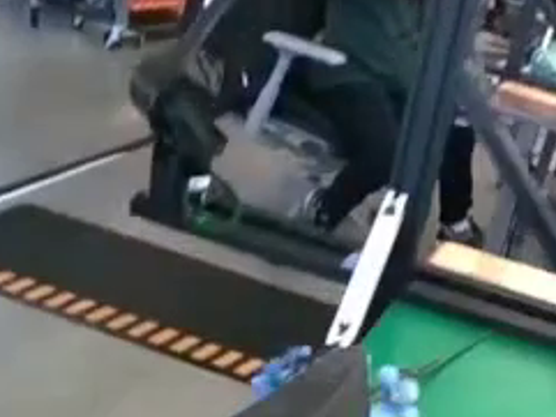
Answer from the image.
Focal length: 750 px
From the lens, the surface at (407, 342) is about 0.66 m away.
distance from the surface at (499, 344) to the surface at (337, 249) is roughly 0.20 m
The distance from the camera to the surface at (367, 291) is 0.67 m.
